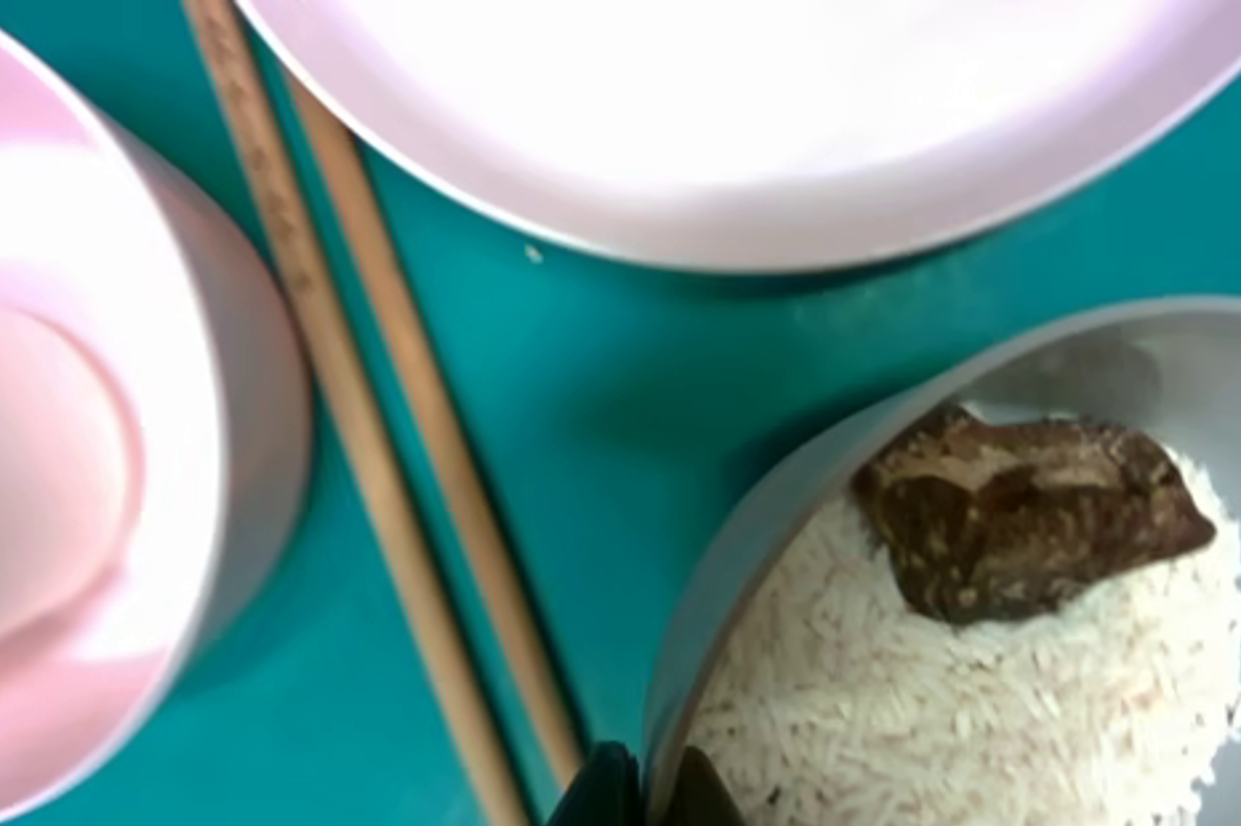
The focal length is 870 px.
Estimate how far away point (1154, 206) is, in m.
0.141
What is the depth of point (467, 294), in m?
0.154
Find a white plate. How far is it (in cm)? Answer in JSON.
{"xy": [709, 134], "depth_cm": 14.0}
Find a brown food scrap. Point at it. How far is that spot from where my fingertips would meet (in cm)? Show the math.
Where the fingertips would meet: pixel (642, 794), depth ≈ 9.5 cm
Brown food scrap: pixel (1029, 507), depth ≈ 10.8 cm
Ahead = object depth - fingertip depth = 10.8 - 9.5 = 1.3 cm
Right of the fingertips ≈ 4.9 cm
Down from the fingertips ≈ -3.1 cm
Straight-line distance = sqrt(ahead^2 + right^2 + down^2) = sqrt(1.3^2 + 4.9^2 + (-3.1)^2) = 5.9 cm
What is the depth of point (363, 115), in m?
0.130
